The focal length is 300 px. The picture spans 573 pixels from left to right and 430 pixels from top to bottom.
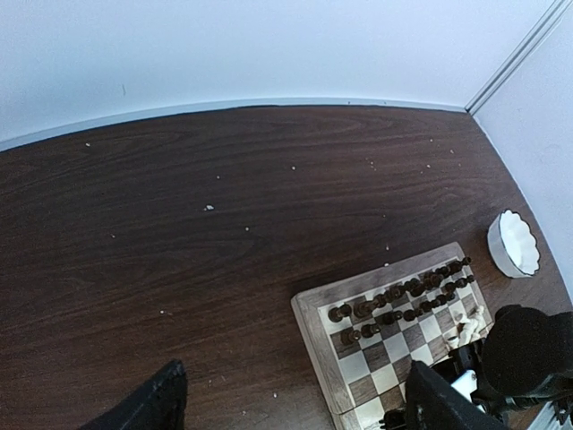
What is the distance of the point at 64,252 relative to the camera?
0.947ft

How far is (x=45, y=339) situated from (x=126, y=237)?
6.25 inches

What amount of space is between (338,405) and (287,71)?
494 millimetres

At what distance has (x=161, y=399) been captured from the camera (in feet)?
0.24

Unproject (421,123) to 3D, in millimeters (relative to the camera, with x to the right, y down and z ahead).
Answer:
(280, -224, 605)

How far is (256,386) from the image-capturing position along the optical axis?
0.956ft

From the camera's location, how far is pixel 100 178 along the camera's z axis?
0.34 metres

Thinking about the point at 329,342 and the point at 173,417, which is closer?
the point at 173,417

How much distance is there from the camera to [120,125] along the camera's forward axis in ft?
1.28

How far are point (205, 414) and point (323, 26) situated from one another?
548 mm

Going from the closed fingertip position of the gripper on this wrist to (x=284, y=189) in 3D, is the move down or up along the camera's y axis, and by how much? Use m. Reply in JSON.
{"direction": "up", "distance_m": 0.101}

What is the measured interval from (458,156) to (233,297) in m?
0.56

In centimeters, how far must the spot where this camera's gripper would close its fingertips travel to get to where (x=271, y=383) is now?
23.8

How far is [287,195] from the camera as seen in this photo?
413 millimetres

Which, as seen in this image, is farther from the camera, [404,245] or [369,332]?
[404,245]

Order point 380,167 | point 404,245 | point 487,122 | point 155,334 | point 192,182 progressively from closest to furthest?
point 155,334
point 192,182
point 404,245
point 380,167
point 487,122

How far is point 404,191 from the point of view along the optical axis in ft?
1.59

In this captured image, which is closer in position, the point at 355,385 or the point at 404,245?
the point at 355,385

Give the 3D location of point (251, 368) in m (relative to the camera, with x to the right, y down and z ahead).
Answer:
(-0.048, 0.156, 0.299)

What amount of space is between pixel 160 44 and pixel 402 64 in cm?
45.8

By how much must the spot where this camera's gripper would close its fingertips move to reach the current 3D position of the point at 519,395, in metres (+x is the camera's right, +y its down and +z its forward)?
(0.136, 0.051, 0.035)

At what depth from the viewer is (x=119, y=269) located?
30.4cm

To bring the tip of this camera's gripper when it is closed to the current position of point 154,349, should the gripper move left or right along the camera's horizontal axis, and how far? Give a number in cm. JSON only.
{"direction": "left", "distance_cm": 15.0}

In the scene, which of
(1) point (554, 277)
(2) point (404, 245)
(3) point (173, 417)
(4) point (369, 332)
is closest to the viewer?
(3) point (173, 417)

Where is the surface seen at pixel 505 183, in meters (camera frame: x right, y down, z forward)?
(0.520, -0.102, 0.618)

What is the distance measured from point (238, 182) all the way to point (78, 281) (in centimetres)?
24.3

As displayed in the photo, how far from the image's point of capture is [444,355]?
0.34 metres
